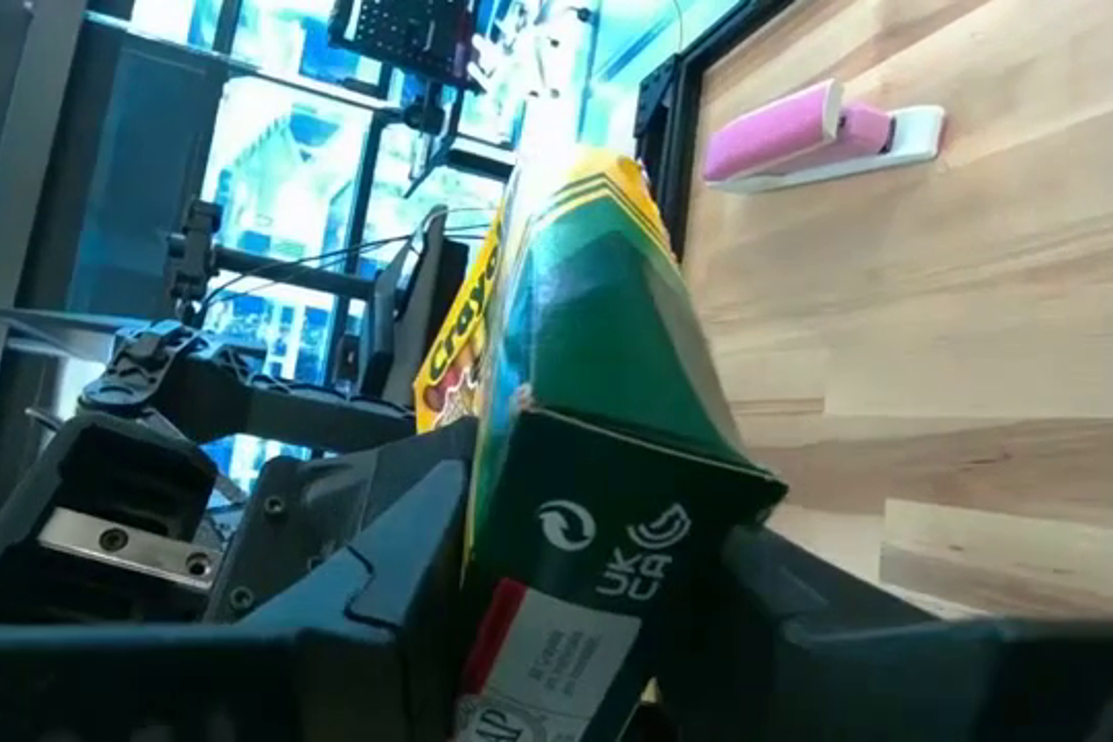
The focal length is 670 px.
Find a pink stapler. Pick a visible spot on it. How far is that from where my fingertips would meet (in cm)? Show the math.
Where the fingertips would meet: pixel (551, 486), depth ≈ 10.9 cm
Pink stapler: pixel (813, 137), depth ≈ 36.6 cm
Forward = object depth − fingertip depth = 36.6 − 10.9 = 25.7 cm
Right of the fingertips ≈ 16.9 cm
Down from the fingertips ≈ -14.8 cm
Total distance = √(forward² + right² + down²) = √(25.7² + 16.9² + (-14.8)²) = 34.1 cm
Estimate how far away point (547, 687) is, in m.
0.084
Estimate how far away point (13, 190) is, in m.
2.576
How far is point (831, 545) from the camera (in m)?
0.389
